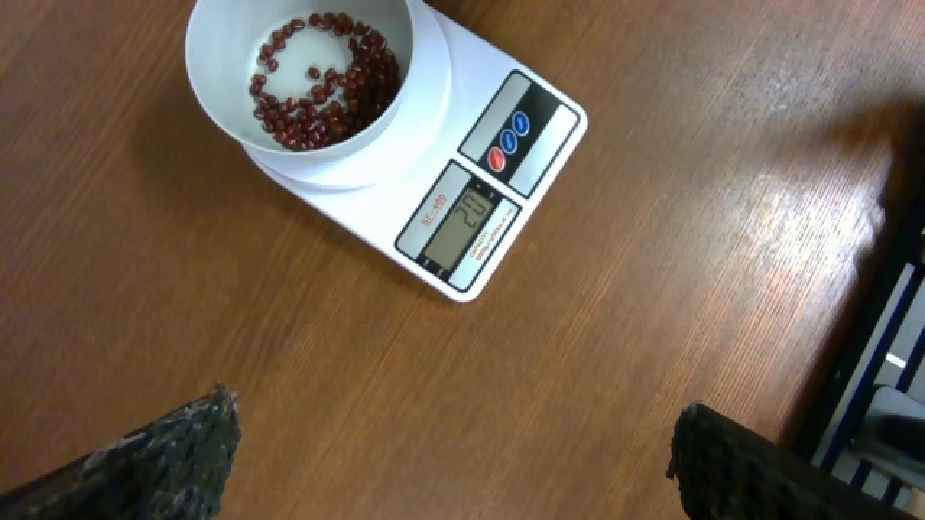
Depth-wise, along the approach, the grey LCD display lies in front of the fingers by 21.2 cm.
Seen from the wrist camera, the scale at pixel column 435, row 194 is offset from the fingertips by 1.7 cm to the left.
The lateral offset of the white bowl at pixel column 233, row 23 from the gripper fingertips is 12.9 cm to the left.
Looking down the gripper's axis, the fingertips are behind the scale by 21.5 cm.
The off-center distance of the grey LCD display from the gripper centerline is 0.5 cm to the right.
The forward offset of the white bowl from the gripper's fingertips along the gripper's pointing direction is 22.3 cm.
